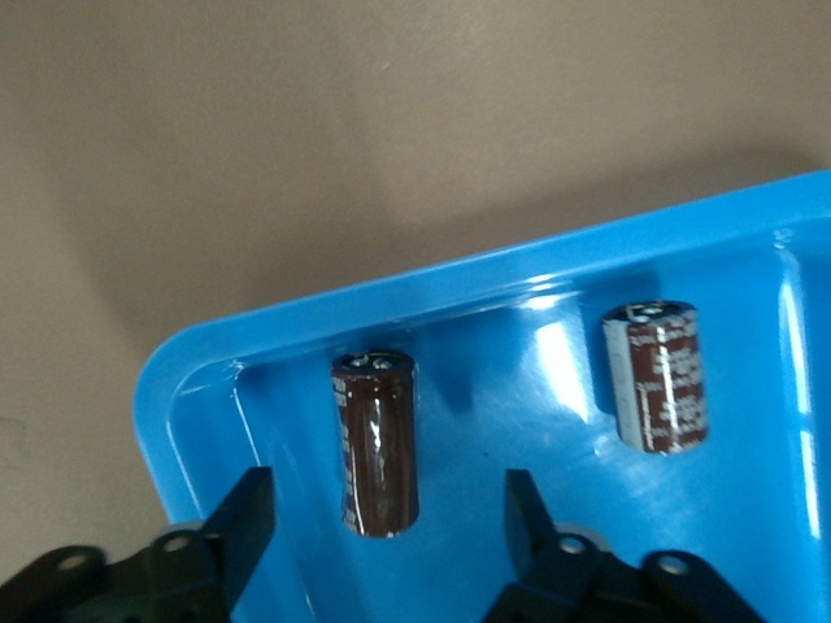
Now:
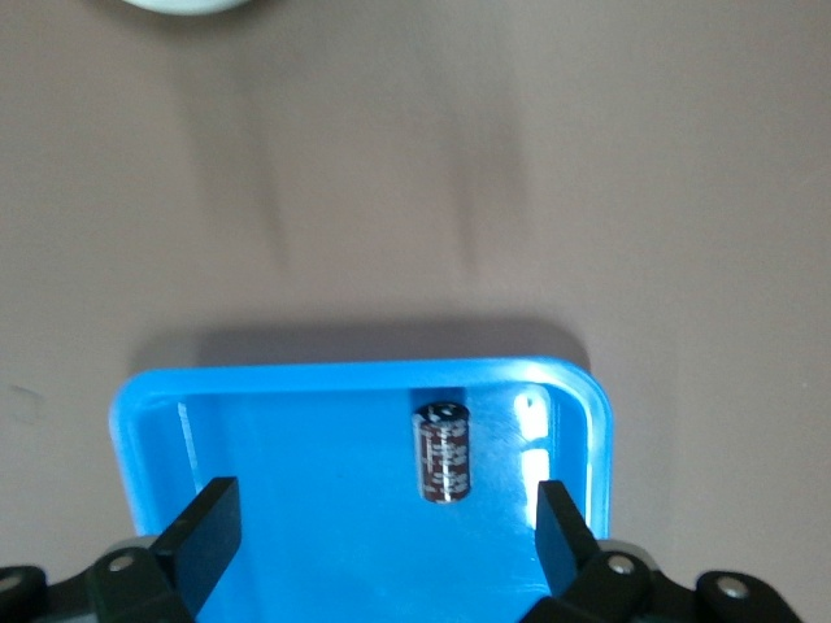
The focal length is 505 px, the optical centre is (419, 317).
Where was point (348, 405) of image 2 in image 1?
[486, 338]
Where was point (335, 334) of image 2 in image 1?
[451, 230]
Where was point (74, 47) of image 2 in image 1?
out of view
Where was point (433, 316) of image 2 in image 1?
[597, 171]
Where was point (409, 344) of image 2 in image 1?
[566, 224]
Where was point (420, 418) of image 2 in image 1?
[620, 323]
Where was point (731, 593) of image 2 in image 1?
on the gripper
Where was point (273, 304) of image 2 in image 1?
[351, 202]
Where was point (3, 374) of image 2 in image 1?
out of view
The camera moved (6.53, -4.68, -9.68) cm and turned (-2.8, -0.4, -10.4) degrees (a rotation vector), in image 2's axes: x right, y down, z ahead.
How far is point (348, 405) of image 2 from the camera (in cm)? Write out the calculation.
Same point in image 1: (486, 338)
Lens distortion: small
Without the rotation = (486, 338) rotated by (2.8, 0.4, 10.4) degrees = (487, 326)
Parallax in x = 487 - 348 = 139 px
Pixels from centre = 487 - 419 = 68 px
Depth = (focal length * move right - pixels from centre * move ahead) / parallax = (505 * 6.53 - 68 * (-9.68)) / 139 = (3297.65 - (-658.24)) / 139 = 3955.89 / 139 = 28.5 cm
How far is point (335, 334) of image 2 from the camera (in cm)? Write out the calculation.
Same point in image 1: (451, 230)
Lens distortion: small
Without the rotation = (451, 230) rotated by (2.8, 0.4, 10.4) degrees = (472, 212)
Parallax in x = 472 - 335 = 137 px
Pixels from centre = 472 - 419 = 53 px
Depth = (focal length * move right - pixels from centre * move ahead) / parallax = (505 * 6.53 - 53 * (-9.68)) / 137 = (3297.65 - (-513.04)) / 137 = 3810.69 / 137 = 27.8 cm
